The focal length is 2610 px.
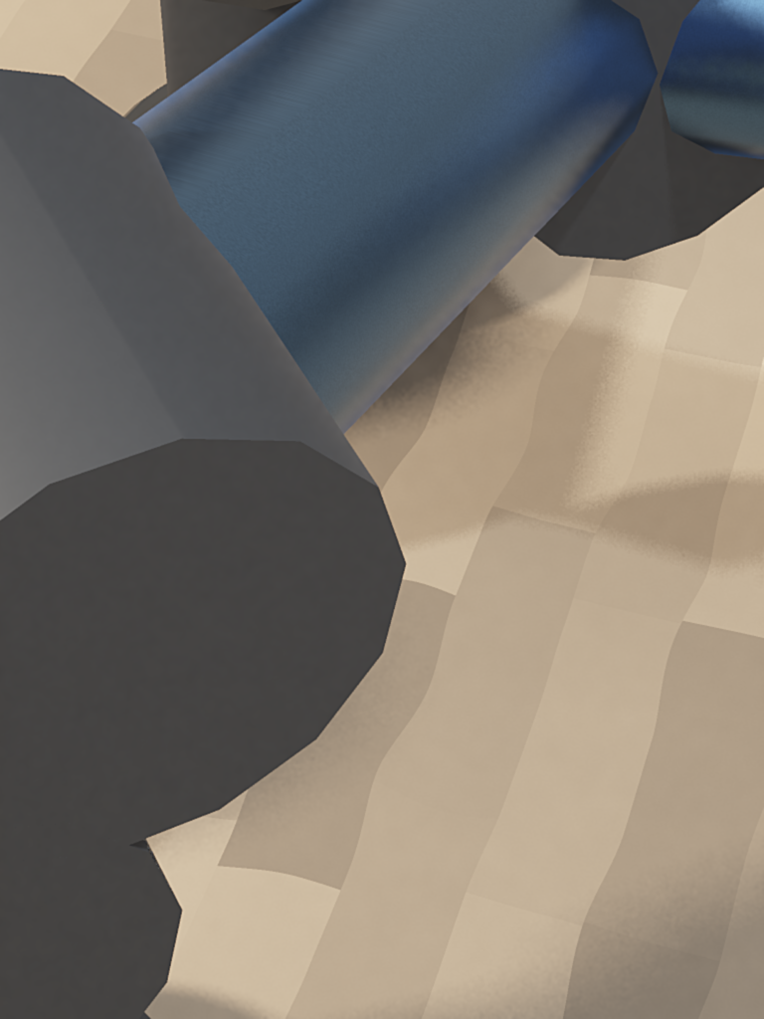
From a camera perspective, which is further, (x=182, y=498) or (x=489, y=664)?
(x=489, y=664)

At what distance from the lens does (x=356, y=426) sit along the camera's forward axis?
2.833 ft

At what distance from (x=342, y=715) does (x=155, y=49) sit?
0.338 m

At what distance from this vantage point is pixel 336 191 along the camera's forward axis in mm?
520

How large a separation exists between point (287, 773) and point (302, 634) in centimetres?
30.3

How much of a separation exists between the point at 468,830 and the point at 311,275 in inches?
11.16

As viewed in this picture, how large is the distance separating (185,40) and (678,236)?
206 millimetres

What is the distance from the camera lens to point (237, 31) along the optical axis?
2.674ft

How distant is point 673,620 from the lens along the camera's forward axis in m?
0.804

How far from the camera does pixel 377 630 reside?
1.560 ft

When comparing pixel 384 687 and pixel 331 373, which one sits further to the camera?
pixel 384 687

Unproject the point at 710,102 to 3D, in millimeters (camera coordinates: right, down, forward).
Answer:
(83, -103, 661)

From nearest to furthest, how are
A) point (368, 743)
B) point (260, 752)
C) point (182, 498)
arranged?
1. point (182, 498)
2. point (260, 752)
3. point (368, 743)

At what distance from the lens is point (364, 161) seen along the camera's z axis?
53.2 centimetres

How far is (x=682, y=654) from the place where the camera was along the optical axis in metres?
0.795

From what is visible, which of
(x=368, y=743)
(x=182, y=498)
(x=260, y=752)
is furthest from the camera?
(x=368, y=743)

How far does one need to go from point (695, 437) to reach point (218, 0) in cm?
21.3

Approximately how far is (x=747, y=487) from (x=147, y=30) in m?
0.324

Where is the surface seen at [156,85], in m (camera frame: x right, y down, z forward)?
(-0.086, -0.161, 0.990)

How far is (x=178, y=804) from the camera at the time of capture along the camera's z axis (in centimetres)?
48.4

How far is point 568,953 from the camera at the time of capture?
0.721 m

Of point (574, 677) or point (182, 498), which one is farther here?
point (574, 677)

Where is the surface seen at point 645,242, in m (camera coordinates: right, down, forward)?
(0.071, -0.072, 0.700)
